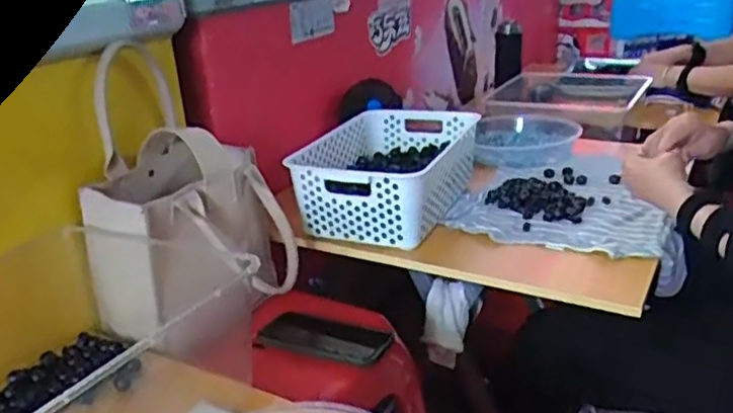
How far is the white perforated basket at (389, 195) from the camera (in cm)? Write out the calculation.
Endpoints: (282, 164), (473, 164)
Real size ~ 28.5 cm
Apparent size = 473 - 282 = 191 px
Focal length ~ 660 px
Distance from the camera = focal length * real size / apparent size = 660 * 28.5 / 191 = 98.5 cm
